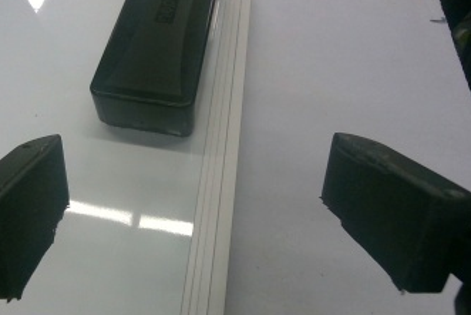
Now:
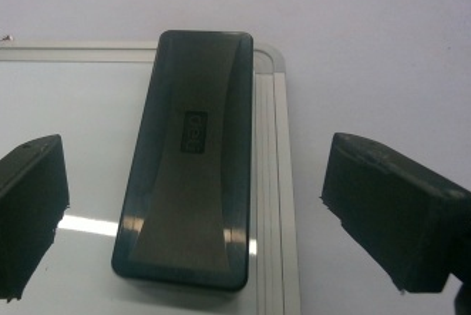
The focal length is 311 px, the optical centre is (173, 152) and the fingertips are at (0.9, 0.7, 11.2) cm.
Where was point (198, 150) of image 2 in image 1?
[168, 21]
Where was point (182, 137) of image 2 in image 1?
[157, 12]
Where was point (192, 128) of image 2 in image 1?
[166, 7]
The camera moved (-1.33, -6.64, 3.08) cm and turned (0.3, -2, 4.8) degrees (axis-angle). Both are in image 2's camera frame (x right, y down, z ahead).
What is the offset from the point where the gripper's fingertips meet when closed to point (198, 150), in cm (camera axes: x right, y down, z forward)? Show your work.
Match in image 1: (168, 21)
Lens distortion: small
With the camera's turn undone = (168, 21) rotated by (-0.3, 2, -4.8) degrees = (168, 23)
Disparity in y = 23 - 150 = -127 px
Pixels from centre = 23 - 152 = -129 px
Depth = (focal length * move down - pixels from centre * move ahead) / disparity = (311 * (-6.64) - (-129) * 3.08) / (-127) = (-2065.04 - (-397.32)) / (-127) = -1667.72 / (-127) = 13.1 cm
Right of the camera = (x - centre x) * depth / focal length = (198 - 173) * 13.1 / 311 = 1.1 cm
Down from the camera = (y - centre y) * depth / focal length = (150 - 152) * 13.1 / 311 = -0.1 cm
Offset = (right, down, depth) - fingertips = (1.1, -0.1, 13.1) - (0.9, 0.7, 11.2) = (0.2, -0.8, 1.9) cm
Between the fingers? no
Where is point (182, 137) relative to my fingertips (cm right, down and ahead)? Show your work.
Match in image 1: (157, 12)
Lens distortion: small
With the camera's turn undone = (157, 12) rotated by (-0.3, 2, -4.8) degrees = (156, 16)
Disparity in y = 16 - 137 = -121 px
Pixels from centre = 16 - 152 = -136 px
Depth = (focal length * move down - pixels from centre * move ahead) / disparity = (311 * (-6.64) - (-136) * 3.08) / (-121) = (-2065.04 - (-418.88)) / (-121) = -1646.16 / (-121) = 13.6 cm
Right of the camera = (x - centre x) * depth / focal length = (182 - 173) * 13.6 / 311 = 0.4 cm
Down from the camera = (y - centre y) * depth / focal length = (137 - 152) * 13.6 / 311 = -0.7 cm
Offset = (right, down, depth) - fingertips = (0.4, -0.7, 13.6) - (0.9, 0.7, 11.2) = (-0.5, -1.4, 2.4) cm
Between the fingers? no
